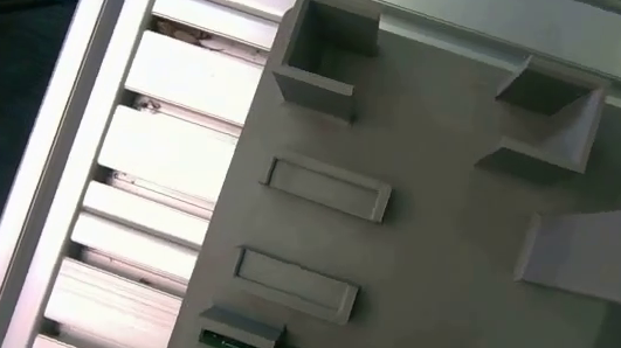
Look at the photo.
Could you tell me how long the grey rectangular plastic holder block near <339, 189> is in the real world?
5.5 cm.
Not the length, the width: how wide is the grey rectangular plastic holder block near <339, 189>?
1.8 cm.
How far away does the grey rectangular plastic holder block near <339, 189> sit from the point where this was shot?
20.6 cm.
